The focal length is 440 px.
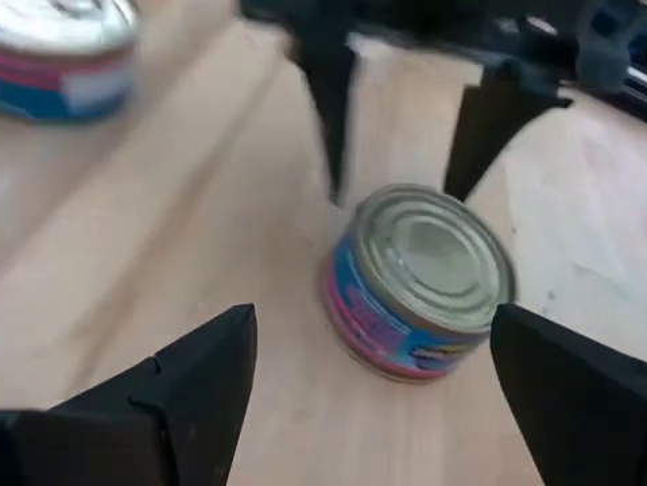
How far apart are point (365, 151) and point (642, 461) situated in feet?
0.81

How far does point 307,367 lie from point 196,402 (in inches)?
4.58

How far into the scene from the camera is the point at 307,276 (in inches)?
8.32

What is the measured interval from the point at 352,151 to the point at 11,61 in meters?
0.18

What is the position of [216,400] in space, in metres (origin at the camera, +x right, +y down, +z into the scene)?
(-0.019, 0.028, 0.078)

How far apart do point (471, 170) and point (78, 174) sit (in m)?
0.19

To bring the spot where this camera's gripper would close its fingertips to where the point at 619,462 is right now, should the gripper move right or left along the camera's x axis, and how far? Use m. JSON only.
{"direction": "right", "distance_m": 0.032}

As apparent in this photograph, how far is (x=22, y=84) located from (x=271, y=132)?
0.13 m

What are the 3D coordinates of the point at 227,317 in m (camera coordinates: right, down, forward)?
(-0.021, 0.016, 0.095)

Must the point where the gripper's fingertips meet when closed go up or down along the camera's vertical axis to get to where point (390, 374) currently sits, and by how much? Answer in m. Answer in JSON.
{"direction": "down", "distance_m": 0.039}

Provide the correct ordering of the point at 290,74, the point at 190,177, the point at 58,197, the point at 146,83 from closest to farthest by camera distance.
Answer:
the point at 58,197 → the point at 190,177 → the point at 146,83 → the point at 290,74

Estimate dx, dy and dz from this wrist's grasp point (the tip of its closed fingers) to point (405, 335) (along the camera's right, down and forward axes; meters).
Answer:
(0.020, 0.018, 0.064)

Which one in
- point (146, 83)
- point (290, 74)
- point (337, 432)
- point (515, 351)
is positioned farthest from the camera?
point (290, 74)

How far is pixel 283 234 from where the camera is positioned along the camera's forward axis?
0.22 metres

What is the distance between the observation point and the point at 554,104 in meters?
0.20

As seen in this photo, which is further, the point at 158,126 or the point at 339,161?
the point at 158,126

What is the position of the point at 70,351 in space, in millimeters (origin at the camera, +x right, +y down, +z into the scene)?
(-90, 39, 156)

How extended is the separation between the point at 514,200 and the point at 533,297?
87mm

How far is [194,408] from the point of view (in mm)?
69

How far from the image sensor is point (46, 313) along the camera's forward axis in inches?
6.34

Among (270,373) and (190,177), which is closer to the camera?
(270,373)

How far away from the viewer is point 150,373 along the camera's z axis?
0.226 feet

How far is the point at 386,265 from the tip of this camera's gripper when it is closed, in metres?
0.07

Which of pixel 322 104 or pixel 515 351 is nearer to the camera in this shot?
pixel 515 351

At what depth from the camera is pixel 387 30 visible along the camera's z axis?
191 millimetres

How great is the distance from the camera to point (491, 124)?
0.21 metres

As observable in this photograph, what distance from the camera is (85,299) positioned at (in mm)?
169
